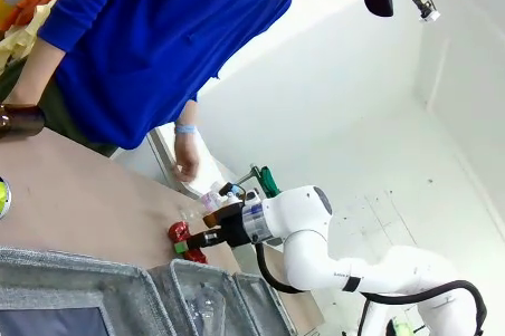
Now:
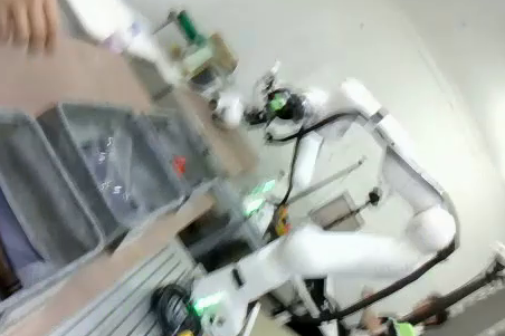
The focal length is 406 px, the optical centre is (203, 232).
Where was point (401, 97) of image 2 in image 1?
[466, 258]
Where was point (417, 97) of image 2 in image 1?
[481, 258]
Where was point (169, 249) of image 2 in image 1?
out of view
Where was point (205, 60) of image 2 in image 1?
hidden
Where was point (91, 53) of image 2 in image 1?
[186, 207]
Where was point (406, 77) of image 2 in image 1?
[471, 238]
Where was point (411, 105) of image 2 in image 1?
[475, 266]
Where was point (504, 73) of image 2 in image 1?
out of view
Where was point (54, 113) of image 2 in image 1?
[166, 272]
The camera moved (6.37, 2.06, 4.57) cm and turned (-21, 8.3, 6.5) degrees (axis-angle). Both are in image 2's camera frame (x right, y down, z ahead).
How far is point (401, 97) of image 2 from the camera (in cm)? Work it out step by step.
In image 1: (466, 258)
Lens distortion: too large to triangulate
Depth by eye ≈ 312.8 cm
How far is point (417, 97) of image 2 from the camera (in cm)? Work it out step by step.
In image 1: (481, 258)
Lens distortion: too large to triangulate
Depth by eye ≈ 308.4 cm
